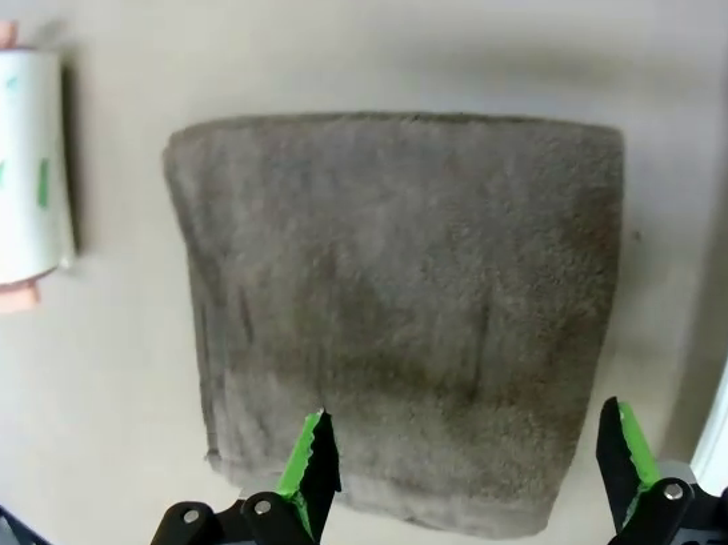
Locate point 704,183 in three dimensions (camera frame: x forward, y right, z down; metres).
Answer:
(0.127, 0.108, -0.029)

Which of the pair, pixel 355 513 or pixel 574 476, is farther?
pixel 355 513

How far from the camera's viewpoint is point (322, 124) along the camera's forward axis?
0.154m

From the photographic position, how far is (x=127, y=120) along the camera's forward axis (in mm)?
192

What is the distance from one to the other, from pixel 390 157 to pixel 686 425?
14.6 cm

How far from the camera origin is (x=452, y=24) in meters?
0.141

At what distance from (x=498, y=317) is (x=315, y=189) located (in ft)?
0.245

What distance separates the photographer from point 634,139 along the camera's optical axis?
0.132 meters

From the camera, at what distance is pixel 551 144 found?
13.5cm

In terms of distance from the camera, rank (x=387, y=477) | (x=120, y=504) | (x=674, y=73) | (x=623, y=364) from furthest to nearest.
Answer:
(x=120, y=504) > (x=387, y=477) > (x=623, y=364) > (x=674, y=73)

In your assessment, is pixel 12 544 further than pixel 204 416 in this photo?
Yes

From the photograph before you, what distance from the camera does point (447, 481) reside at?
0.179 metres

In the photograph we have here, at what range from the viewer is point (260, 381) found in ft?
0.637

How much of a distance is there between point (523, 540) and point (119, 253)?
229 mm

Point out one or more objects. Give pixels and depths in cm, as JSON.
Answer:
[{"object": "cloth", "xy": [398, 319], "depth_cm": 16.9}]

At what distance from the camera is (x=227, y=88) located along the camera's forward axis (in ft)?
0.566

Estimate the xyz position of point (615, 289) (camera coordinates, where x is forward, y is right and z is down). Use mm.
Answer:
(145, 82, 5)

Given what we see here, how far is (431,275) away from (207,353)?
0.347 feet
